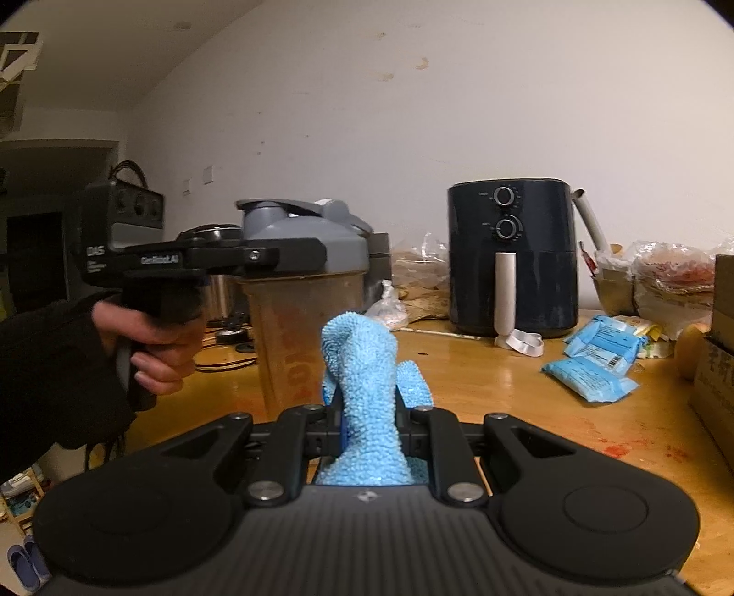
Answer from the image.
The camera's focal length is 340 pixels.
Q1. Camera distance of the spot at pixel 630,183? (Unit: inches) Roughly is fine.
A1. Approximately 29 inches.

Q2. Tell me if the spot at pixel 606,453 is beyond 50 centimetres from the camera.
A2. No.

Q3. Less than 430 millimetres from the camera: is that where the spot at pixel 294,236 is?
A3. Yes.

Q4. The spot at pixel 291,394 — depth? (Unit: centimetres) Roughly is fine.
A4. Somewhere near 23 centimetres.

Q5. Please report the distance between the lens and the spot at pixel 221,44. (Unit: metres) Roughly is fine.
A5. 1.41 metres.

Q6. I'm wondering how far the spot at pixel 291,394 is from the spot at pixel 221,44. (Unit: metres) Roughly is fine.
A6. 2.15 metres or so.

